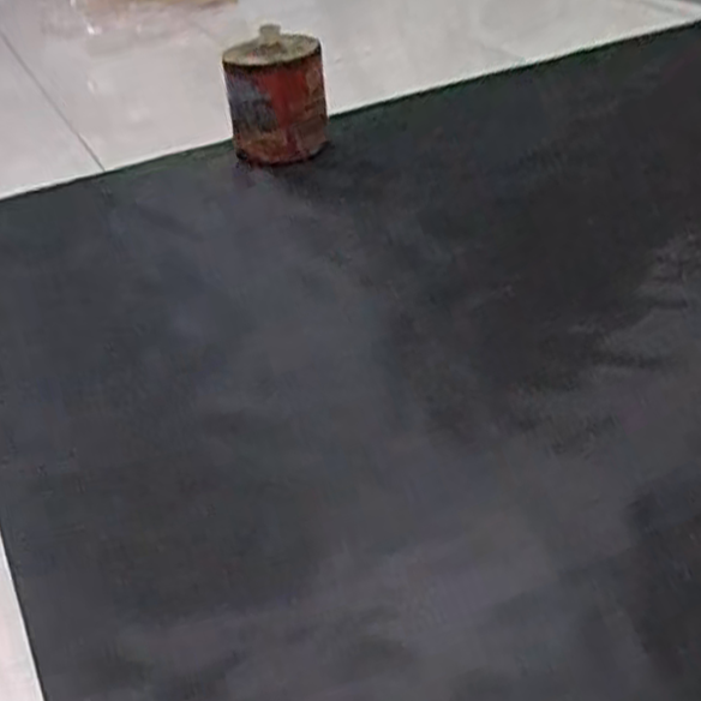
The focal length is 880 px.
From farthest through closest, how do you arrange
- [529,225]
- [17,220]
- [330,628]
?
[17,220] → [529,225] → [330,628]

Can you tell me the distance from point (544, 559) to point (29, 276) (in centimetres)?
86.8

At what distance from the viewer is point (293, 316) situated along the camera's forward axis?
103.4cm

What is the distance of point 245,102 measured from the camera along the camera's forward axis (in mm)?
1284

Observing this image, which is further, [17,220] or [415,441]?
[17,220]

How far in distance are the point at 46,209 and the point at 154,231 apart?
15.9cm

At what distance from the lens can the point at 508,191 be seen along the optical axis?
1169 mm

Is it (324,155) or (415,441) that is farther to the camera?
(324,155)

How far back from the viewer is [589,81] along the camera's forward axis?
1379mm

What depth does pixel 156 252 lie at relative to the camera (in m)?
1.299

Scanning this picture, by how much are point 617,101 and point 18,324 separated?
94.1 centimetres

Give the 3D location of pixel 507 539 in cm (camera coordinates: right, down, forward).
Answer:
(14.9, 18.1, 84.8)

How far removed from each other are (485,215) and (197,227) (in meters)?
0.411

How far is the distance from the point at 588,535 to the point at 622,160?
0.537m

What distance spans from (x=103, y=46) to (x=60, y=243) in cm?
57.1

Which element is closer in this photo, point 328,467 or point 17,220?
point 328,467

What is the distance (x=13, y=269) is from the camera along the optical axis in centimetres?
128.2

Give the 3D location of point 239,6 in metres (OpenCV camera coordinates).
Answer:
(-0.277, -0.847, 2.213)

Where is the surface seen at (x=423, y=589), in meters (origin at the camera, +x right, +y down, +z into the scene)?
(0.068, 0.227, 0.829)

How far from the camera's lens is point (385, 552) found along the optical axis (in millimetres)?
830

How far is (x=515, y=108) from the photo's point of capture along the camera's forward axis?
1.304 metres

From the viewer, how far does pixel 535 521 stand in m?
0.852

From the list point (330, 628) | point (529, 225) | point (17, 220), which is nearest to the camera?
point (330, 628)
